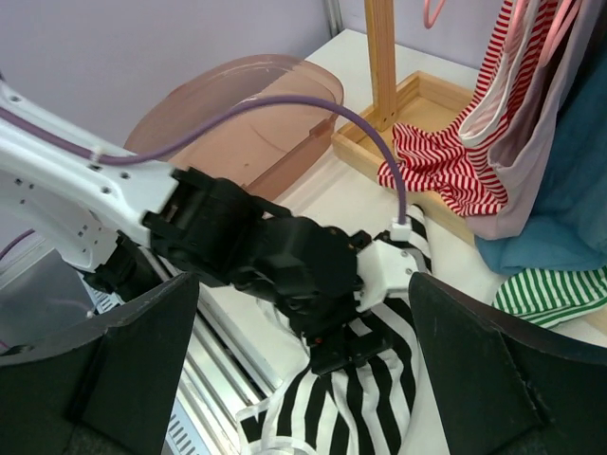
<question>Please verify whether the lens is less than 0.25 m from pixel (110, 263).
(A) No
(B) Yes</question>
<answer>(A) No</answer>
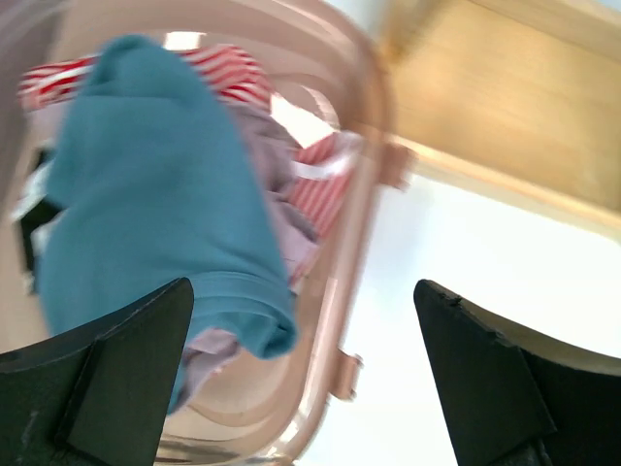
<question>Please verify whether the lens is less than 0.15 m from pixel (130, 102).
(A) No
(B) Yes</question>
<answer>(A) No</answer>
